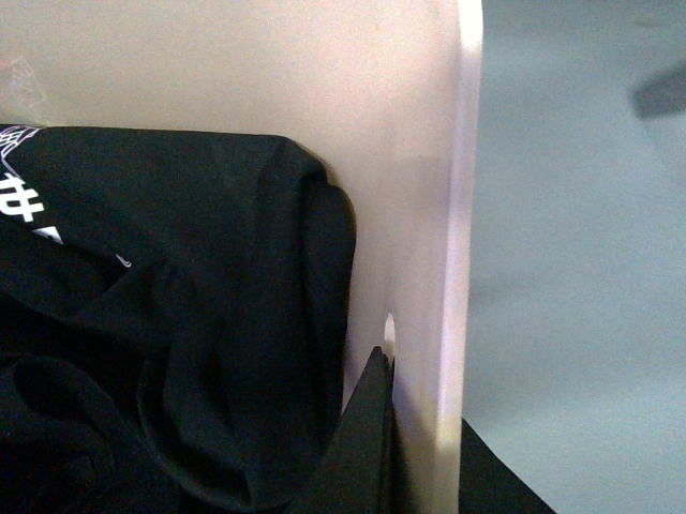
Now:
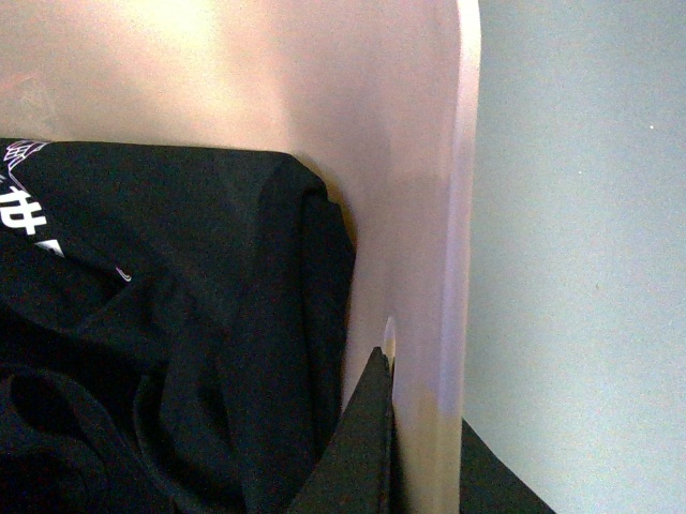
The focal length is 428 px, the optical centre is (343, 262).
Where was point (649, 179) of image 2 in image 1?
[659, 174]
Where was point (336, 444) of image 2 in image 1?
on the gripper
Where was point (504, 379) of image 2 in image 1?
[511, 373]
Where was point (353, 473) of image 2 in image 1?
on the gripper
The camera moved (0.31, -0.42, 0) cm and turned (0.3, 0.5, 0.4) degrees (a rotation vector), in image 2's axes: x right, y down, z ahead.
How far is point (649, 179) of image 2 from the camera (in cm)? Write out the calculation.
Same point in image 1: (659, 174)
Lens distortion: small
Without the rotation = (659, 174) rotated by (-0.3, -0.5, -0.4) degrees = (652, 175)
Parallax in y = 175 - 179 = -4 px, too small to triangulate
Estimated depth ≈ 35.7 cm
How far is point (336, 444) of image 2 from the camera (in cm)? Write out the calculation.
Same point in image 1: it moves with the camera, so can't triangulate
Estimated depth ≈ 6.8 cm
